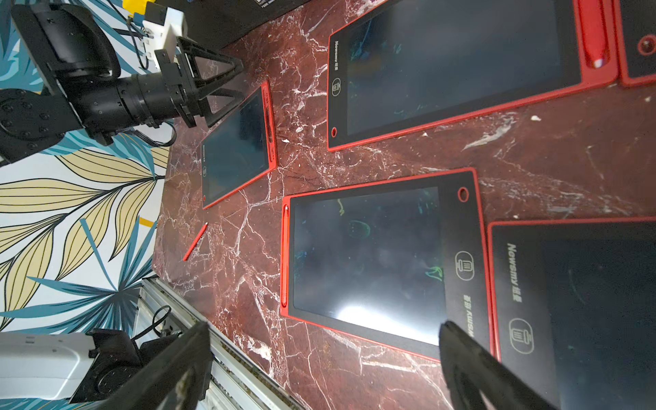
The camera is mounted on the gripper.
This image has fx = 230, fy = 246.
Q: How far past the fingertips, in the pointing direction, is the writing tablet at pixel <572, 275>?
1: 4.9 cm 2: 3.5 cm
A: 1
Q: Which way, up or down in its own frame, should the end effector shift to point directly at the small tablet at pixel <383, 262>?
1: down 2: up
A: 1
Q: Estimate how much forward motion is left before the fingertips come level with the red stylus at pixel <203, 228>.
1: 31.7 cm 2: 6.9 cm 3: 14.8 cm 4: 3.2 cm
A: 1
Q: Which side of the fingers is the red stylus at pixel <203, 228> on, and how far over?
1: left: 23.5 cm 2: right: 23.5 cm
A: 1
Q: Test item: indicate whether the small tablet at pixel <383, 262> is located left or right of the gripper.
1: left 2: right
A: 2
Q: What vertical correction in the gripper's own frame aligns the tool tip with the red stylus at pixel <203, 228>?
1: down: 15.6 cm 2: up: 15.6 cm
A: 1
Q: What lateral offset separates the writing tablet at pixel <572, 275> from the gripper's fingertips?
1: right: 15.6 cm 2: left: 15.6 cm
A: 1
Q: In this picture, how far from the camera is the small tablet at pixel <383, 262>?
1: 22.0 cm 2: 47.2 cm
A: 1
